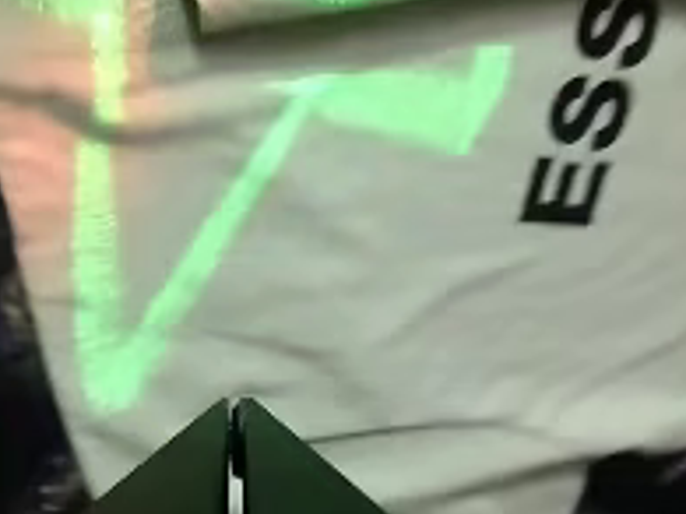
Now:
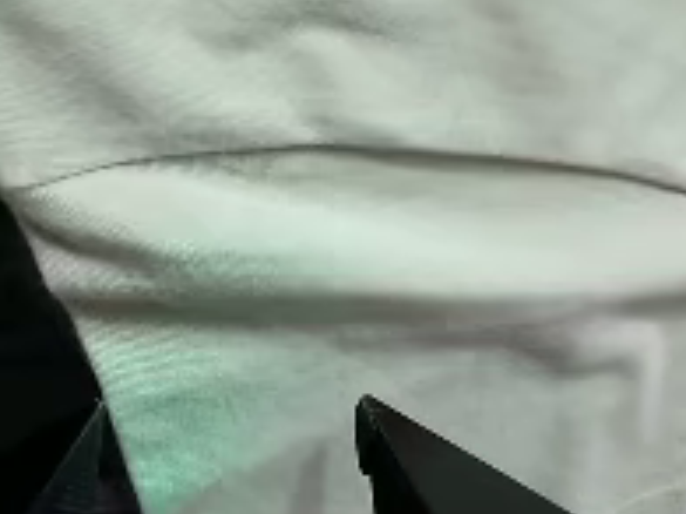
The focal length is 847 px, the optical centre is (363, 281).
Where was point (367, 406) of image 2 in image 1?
on the gripper
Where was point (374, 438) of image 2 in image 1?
on the gripper
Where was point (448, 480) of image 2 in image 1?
on the gripper
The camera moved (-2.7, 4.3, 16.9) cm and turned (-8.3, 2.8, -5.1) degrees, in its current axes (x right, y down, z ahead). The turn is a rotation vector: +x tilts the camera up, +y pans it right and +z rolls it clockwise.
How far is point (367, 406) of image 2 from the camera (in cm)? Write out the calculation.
Same point in image 1: it moves with the camera, so can't triangulate
Depth by eye ≈ 16.0 cm
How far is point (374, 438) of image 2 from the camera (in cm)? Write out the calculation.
Same point in image 1: it moves with the camera, so can't triangulate
Depth by eye ≈ 15.0 cm
